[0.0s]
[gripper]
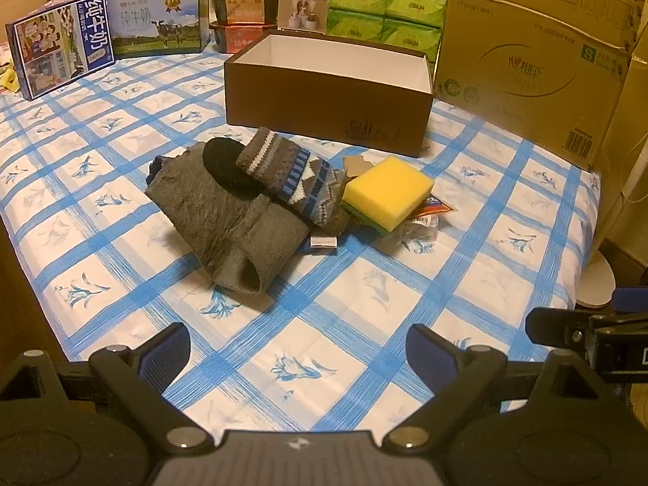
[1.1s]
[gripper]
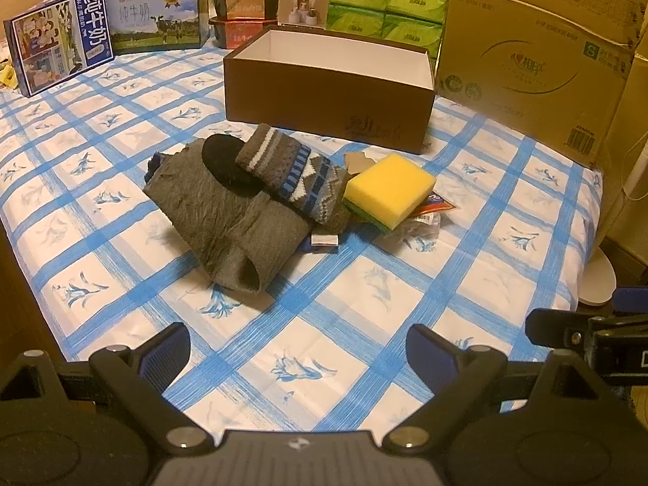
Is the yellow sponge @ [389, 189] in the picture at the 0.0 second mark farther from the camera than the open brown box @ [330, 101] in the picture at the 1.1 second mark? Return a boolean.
false
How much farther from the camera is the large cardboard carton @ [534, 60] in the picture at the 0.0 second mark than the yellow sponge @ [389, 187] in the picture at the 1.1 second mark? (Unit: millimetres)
159mm
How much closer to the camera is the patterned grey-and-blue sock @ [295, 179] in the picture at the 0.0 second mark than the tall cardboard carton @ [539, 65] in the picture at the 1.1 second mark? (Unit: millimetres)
156mm
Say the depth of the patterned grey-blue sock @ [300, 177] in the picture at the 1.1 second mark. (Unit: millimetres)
422mm
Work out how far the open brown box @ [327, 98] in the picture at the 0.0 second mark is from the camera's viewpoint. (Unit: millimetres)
574mm
